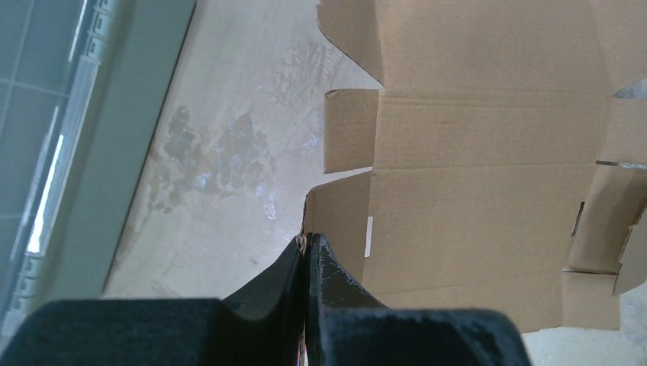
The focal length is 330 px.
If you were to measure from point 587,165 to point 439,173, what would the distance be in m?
0.125

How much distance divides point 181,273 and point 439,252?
0.295 meters

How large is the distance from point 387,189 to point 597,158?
173 millimetres

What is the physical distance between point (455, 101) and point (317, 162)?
0.151m

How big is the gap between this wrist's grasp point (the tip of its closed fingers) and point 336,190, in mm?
40

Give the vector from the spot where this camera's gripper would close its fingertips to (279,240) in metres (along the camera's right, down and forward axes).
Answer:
(-0.043, 0.033, 0.196)

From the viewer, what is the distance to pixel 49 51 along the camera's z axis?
25.1 cm

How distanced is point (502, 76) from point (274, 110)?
21.3cm

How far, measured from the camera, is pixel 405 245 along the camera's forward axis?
0.771 feet

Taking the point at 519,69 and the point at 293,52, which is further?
the point at 293,52

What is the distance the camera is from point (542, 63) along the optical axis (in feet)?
0.759

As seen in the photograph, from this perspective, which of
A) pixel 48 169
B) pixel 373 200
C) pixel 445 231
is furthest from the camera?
pixel 48 169

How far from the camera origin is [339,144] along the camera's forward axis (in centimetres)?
18.8

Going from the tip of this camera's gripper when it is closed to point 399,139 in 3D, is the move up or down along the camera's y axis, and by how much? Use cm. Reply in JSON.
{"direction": "up", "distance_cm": 5.4}

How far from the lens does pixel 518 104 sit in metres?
0.232

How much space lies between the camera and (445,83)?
0.704ft

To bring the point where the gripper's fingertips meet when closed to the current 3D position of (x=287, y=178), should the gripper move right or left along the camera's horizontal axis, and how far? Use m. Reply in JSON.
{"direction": "left", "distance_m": 0.035}

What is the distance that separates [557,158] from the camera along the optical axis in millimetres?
247

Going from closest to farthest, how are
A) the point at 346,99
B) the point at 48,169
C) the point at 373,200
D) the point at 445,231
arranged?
the point at 346,99, the point at 373,200, the point at 445,231, the point at 48,169

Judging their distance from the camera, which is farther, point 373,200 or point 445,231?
point 445,231

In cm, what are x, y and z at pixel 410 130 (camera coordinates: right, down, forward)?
(5.3, -3.6, 21.2)

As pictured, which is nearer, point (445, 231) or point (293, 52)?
point (445, 231)

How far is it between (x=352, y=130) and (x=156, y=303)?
0.165 m

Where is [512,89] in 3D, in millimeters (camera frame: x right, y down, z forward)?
(129, -68, 229)

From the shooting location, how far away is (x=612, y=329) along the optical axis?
25.8cm

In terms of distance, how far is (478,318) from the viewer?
0.108 feet

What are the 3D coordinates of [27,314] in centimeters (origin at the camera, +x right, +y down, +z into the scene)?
(-28.2, 12.1, 30.4)
